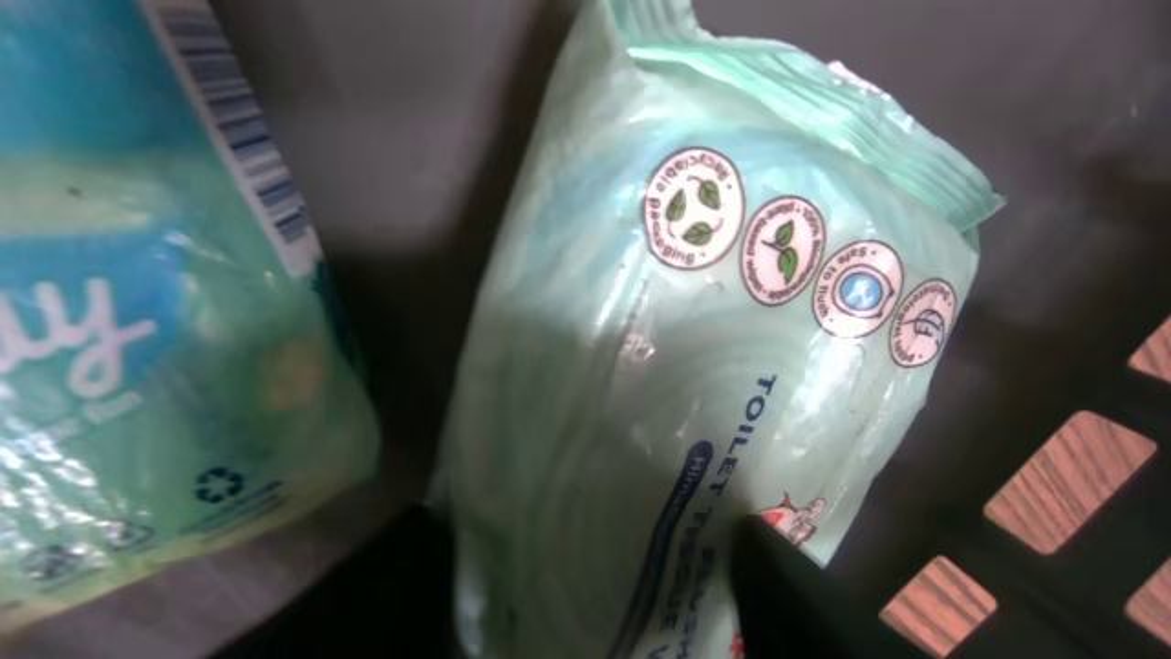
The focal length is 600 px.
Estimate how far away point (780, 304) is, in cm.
7.8
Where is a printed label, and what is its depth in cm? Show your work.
Pixel: (692, 204)
Endpoints: (694, 149), (694, 268)
Apparent span = 268 - 149 = 119 px
Real span ≈ 1.5 cm
Depth = focal length × real span / apparent span = 600 × 1.5 / 119 = 7.6 cm
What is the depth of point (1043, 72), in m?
0.10
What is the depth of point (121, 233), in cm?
5.6
